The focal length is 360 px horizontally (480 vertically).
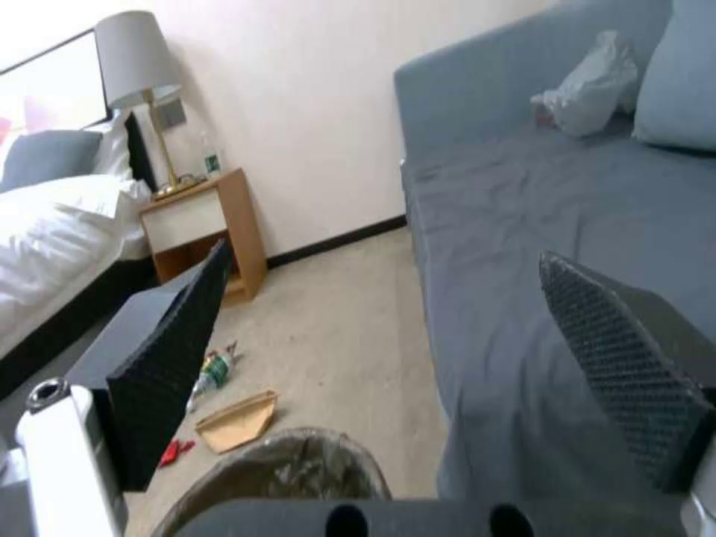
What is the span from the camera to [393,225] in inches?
72.59

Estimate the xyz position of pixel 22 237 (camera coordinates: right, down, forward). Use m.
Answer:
(-1.029, -0.070, 1.090)

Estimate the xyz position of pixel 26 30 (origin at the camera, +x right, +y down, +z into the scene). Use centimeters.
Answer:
(-151.6, -81.1, 163.2)

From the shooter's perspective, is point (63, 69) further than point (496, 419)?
Yes

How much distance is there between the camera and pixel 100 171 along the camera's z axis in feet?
5.14

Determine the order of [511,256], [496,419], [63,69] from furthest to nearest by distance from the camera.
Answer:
[63,69] → [511,256] → [496,419]

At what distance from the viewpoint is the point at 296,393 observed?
38.80 inches

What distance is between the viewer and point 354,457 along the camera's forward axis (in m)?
0.37

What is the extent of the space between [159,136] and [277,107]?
1.779ft

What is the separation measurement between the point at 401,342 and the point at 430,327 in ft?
1.89

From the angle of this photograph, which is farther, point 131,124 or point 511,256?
point 131,124

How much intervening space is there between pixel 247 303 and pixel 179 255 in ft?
1.31

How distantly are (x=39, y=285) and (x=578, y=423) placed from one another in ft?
4.61

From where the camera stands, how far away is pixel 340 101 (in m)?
1.67

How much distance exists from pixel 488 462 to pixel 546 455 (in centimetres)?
5.5

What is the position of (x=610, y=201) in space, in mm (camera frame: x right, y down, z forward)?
(407, -82, 587)

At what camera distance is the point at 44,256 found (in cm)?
113.0

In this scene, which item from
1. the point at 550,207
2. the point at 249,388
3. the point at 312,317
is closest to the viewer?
the point at 550,207

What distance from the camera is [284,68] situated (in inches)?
64.40

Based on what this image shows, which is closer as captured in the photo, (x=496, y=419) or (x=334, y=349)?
(x=496, y=419)

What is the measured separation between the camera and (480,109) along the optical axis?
1.50m

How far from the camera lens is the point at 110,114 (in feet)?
5.36

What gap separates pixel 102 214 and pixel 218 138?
0.59m
